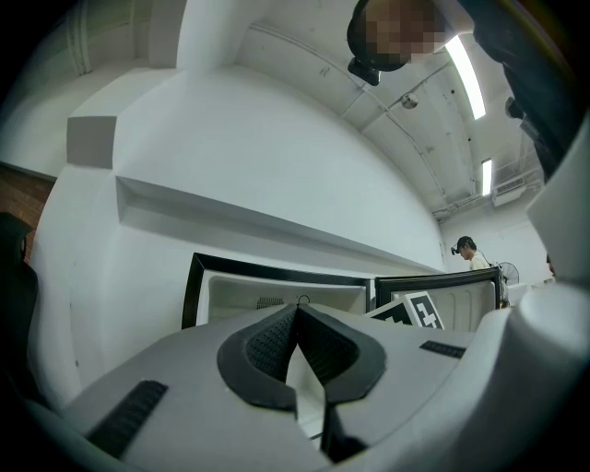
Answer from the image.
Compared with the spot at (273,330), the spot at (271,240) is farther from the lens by 63.9 centimeters.
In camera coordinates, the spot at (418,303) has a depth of 12.0 centimeters.
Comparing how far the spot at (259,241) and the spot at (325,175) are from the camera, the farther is the spot at (325,175).
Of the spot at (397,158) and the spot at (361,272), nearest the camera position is the spot at (361,272).
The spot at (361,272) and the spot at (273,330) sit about 111.1 centimeters from each other.
